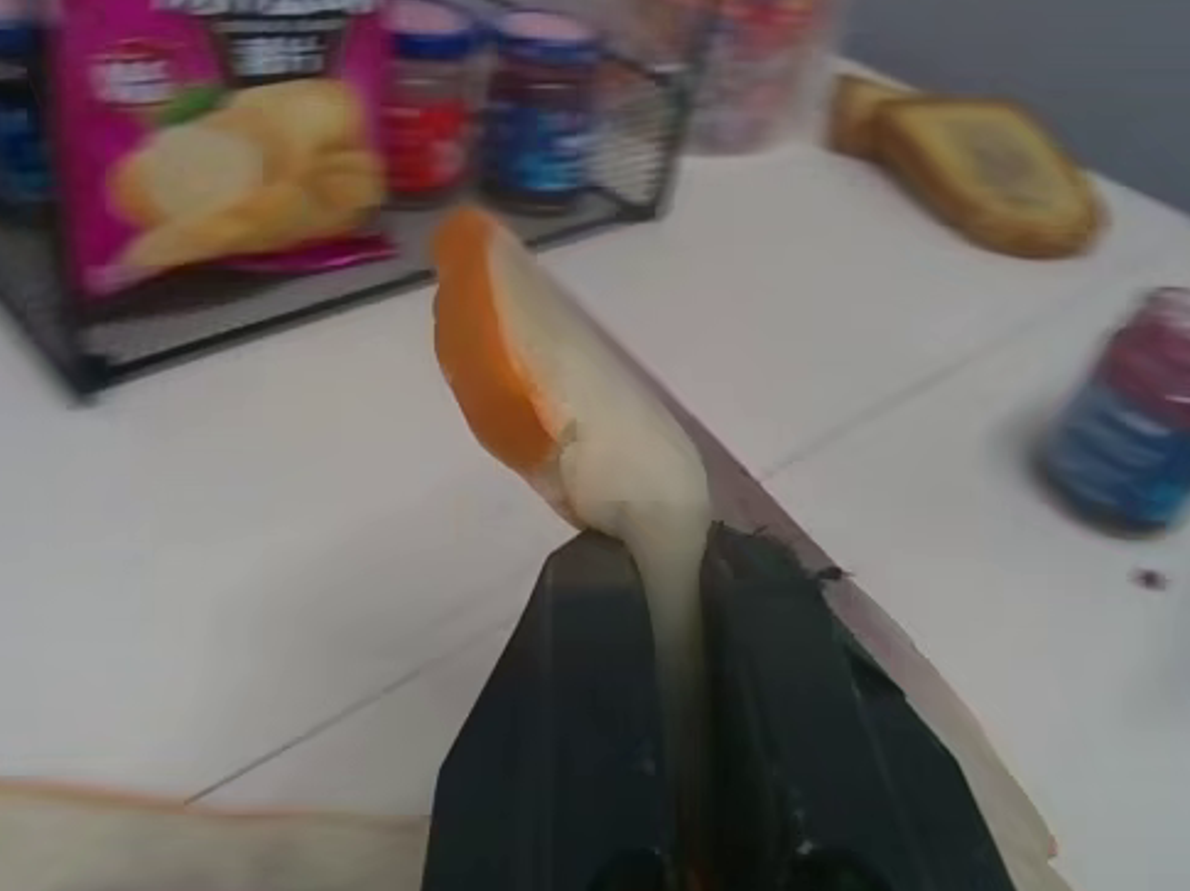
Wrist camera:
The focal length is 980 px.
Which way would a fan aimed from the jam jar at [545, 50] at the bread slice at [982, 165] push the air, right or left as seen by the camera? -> right
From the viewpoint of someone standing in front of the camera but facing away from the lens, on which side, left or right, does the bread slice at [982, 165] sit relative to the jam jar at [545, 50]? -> right
